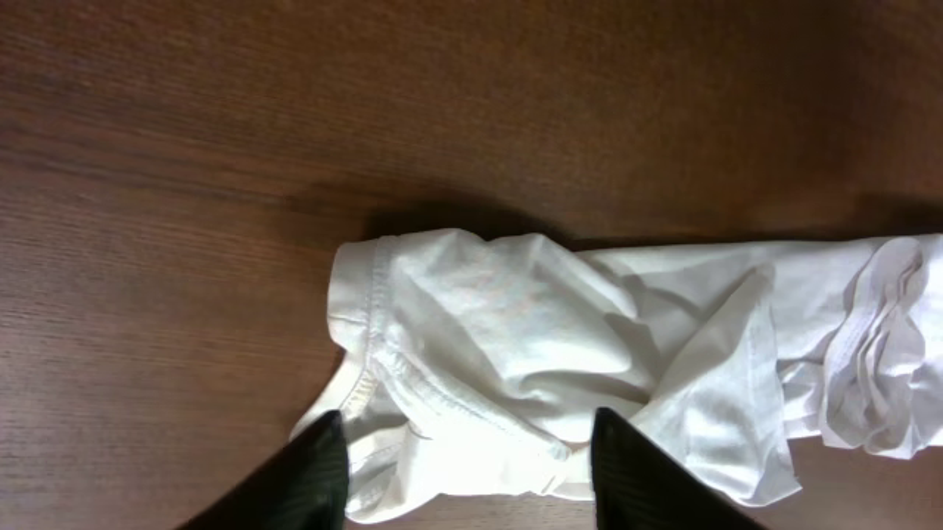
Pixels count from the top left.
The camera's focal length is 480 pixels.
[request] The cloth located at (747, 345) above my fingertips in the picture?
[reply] yes
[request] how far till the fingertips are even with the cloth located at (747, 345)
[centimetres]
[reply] 15.4
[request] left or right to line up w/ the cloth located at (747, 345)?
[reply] right
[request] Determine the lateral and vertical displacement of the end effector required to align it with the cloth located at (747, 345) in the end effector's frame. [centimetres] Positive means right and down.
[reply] (15.8, 8.8)
